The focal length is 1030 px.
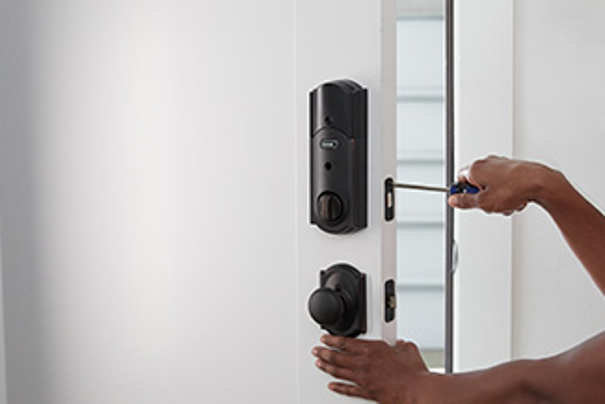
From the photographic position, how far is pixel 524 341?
1.84m

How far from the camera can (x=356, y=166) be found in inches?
48.1

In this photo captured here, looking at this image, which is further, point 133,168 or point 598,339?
point 133,168

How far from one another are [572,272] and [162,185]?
0.76 metres

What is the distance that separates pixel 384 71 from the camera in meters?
1.22

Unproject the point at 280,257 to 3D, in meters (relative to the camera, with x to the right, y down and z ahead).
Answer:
(-0.03, 0.07, 1.35)

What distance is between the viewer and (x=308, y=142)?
4.30ft

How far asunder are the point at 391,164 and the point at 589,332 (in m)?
0.74

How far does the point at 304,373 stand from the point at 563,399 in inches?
14.2

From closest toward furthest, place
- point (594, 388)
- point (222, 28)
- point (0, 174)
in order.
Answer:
point (594, 388), point (222, 28), point (0, 174)

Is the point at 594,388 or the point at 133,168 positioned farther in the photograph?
the point at 133,168

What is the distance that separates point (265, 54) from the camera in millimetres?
1333

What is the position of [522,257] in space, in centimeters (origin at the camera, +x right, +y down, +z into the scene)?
(39, 10, 182)

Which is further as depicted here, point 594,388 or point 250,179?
point 250,179

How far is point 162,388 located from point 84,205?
0.30 m

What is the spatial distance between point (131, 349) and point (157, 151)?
295 mm

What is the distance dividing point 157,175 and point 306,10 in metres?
0.35

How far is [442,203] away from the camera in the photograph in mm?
3994

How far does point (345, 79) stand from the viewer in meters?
1.24

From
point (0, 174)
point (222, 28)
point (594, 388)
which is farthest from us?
point (0, 174)

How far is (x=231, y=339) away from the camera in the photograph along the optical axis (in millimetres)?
1411

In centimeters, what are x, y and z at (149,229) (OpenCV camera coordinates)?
(-22, 4, 149)

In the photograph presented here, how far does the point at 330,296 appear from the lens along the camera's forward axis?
122 cm
